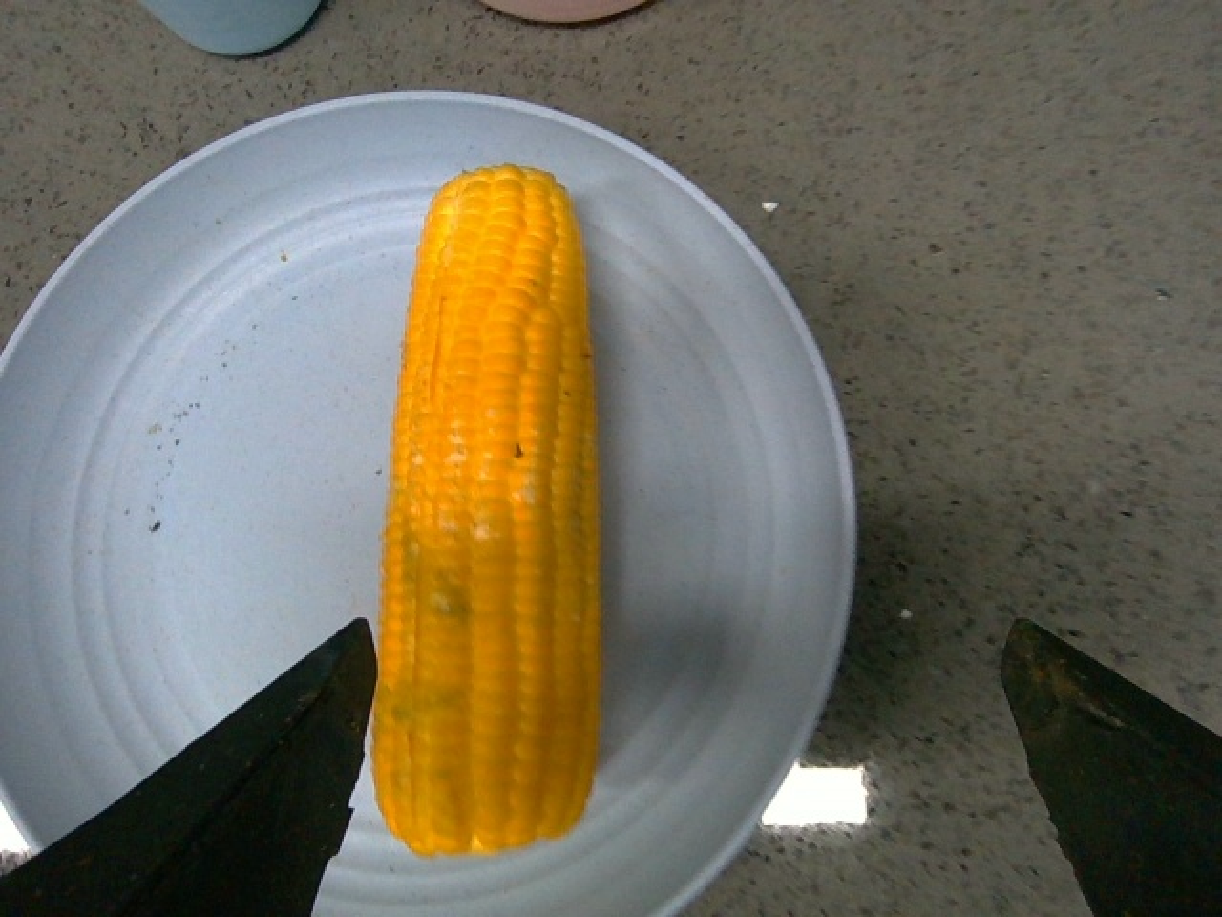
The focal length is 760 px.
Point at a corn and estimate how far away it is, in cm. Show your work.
Position in the image: (485, 702)
Endpoints: (485, 169), (485, 851)
Size in the image = 851 - 169 = 682 px
Actual size ≈ 14.8 cm
Depth = focal length * actual size / size in the image = 760 * 14.8 / 682 = 16.5 cm
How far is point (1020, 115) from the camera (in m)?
0.219
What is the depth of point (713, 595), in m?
0.193
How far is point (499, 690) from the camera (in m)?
0.151
